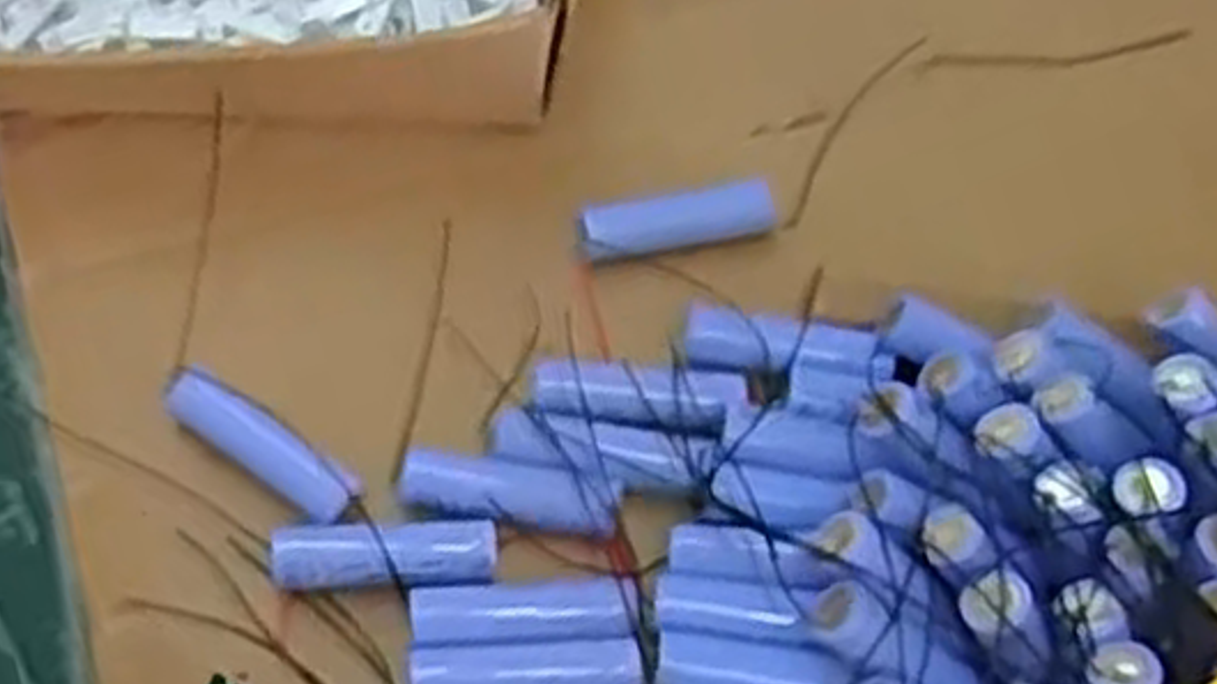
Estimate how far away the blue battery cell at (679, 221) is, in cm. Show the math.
Edges: (579, 238), (777, 204)
Physical size ≈ 6.6 cm
Size in the image = √((777 − 579)² + (238 − 204)²) = 201 px
Focal length ≈ 1660 px
Depth = focal length × physical size / size in the image = 1660 × 6.6 / 201 = 54.5 cm
